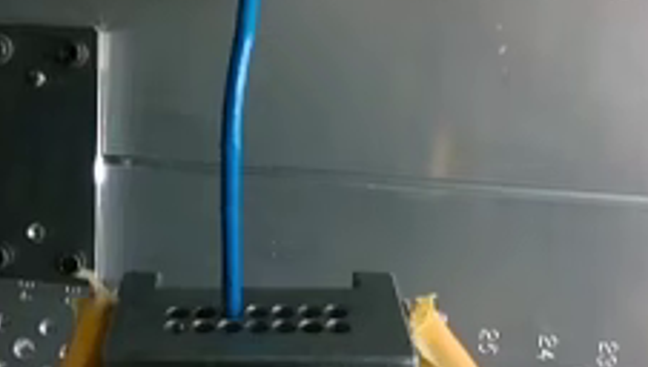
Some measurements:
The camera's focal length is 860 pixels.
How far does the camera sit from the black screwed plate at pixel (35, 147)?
12.7 inches.

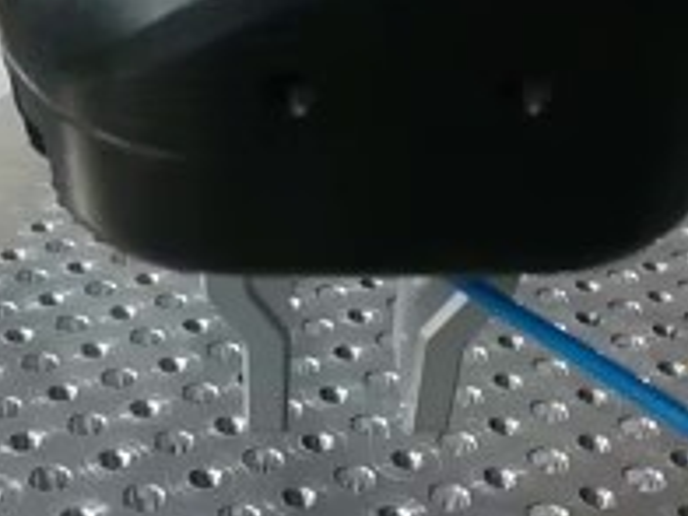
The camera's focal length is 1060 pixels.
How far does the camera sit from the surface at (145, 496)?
8.3 inches.

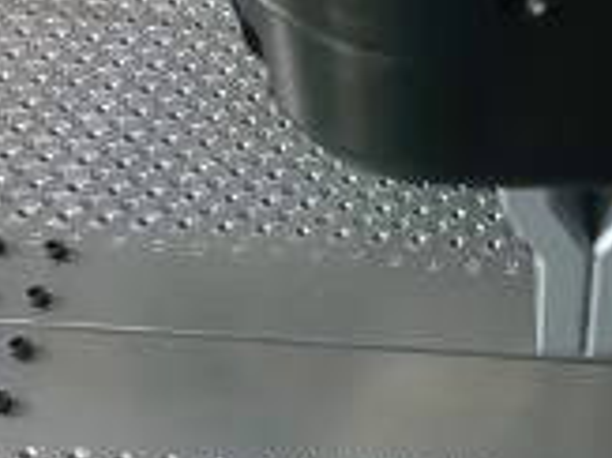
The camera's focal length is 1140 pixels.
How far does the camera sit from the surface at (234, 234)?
23.7 inches.

